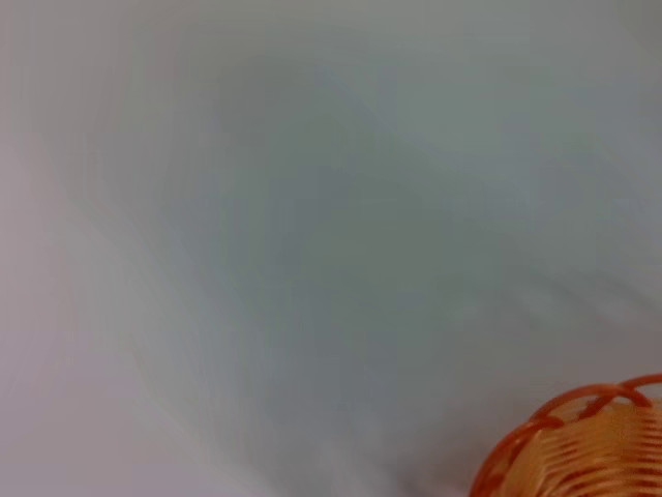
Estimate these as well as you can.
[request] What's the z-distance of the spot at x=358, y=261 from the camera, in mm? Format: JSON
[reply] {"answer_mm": 241}
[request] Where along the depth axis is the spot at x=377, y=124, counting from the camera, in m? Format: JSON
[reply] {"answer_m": 0.267}
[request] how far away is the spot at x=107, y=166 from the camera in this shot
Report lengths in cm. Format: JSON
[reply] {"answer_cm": 24.4}
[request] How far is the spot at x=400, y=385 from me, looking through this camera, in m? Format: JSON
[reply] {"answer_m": 0.224}
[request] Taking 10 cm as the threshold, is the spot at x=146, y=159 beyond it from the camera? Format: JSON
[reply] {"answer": true}
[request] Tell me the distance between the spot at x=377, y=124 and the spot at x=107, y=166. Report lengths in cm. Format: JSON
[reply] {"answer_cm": 11.0}
